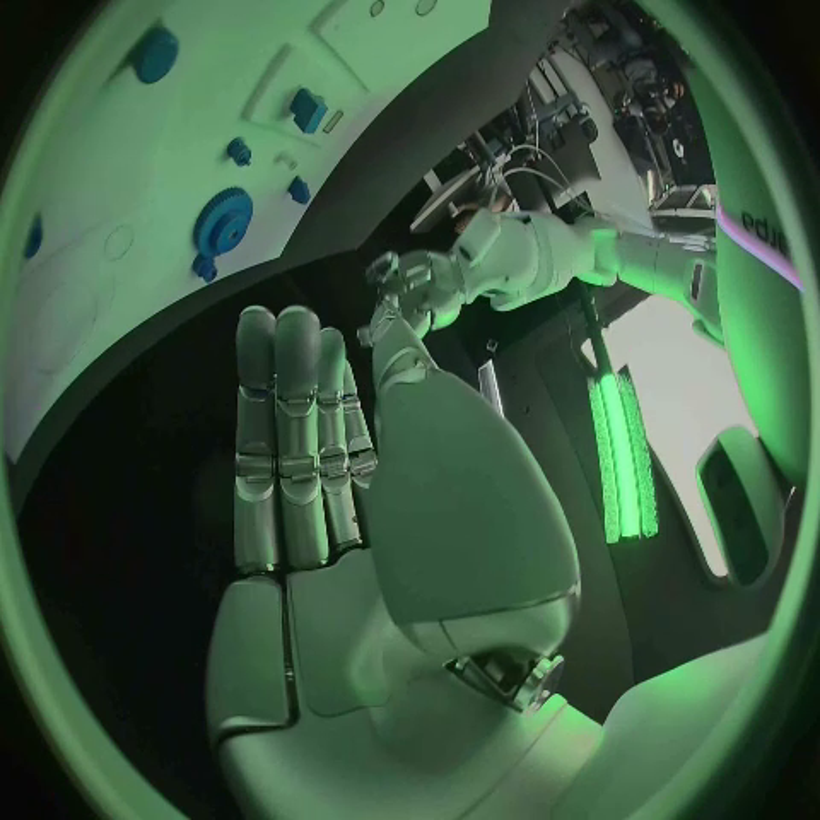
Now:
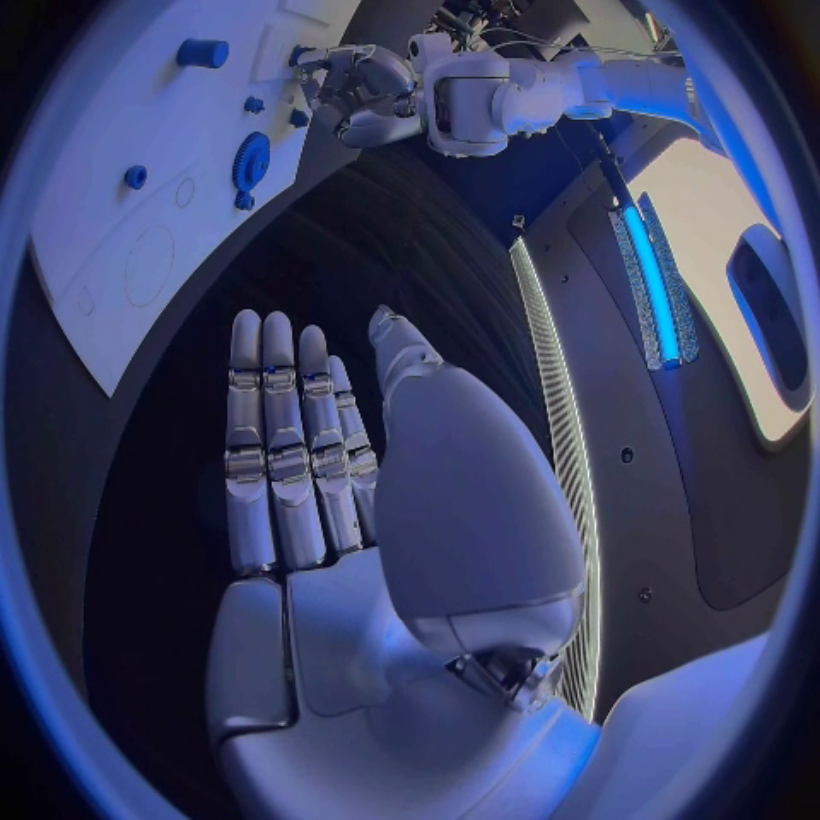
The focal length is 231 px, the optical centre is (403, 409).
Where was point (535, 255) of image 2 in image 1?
[502, 382]
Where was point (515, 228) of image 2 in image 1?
[487, 351]
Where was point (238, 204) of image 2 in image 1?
[195, 269]
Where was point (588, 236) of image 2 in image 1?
[555, 375]
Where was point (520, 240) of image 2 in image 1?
[490, 362]
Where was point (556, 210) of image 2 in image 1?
[528, 344]
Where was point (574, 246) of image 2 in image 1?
[540, 382]
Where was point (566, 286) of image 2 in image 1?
[526, 417]
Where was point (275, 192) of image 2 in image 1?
[245, 265]
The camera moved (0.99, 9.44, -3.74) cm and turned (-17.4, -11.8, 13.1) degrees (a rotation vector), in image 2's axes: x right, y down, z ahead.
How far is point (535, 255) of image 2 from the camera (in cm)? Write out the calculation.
In image 1: (502, 382)
Lens distortion: too large to triangulate
Estimated depth ≈ 227.9 cm
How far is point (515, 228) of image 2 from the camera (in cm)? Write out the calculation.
In image 1: (487, 351)
Lens distortion: too large to triangulate
Estimated depth ≈ 263.0 cm
